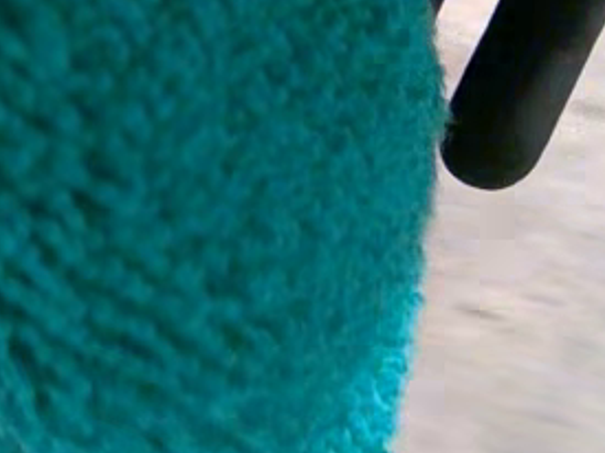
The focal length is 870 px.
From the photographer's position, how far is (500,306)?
530 mm

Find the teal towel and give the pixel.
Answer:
(38, 216)

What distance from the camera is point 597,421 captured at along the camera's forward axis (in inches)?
20.49

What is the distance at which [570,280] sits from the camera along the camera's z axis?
538 millimetres

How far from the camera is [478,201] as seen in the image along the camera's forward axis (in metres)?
0.543

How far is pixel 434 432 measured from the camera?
1.669ft

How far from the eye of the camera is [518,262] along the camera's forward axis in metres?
0.537
